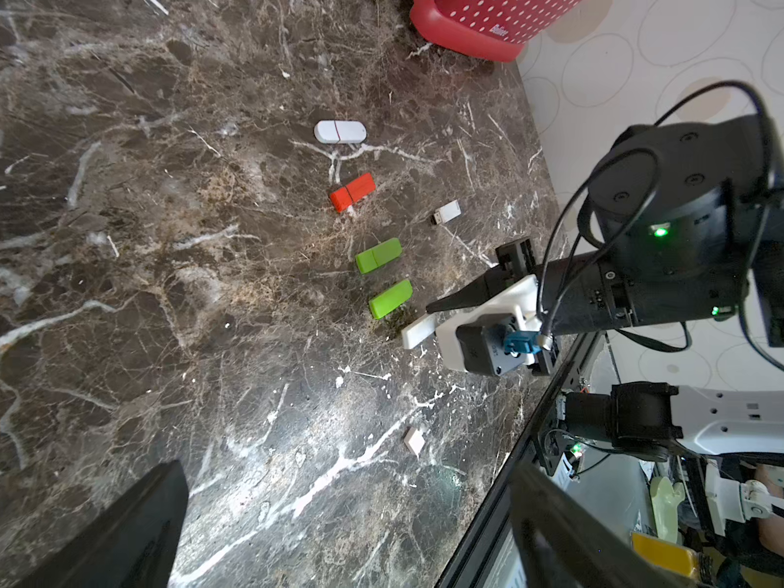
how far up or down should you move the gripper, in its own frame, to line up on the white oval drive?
7.6 cm up
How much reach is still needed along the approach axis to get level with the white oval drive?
27.1 cm
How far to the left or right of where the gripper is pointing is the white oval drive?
0.9 cm to the left
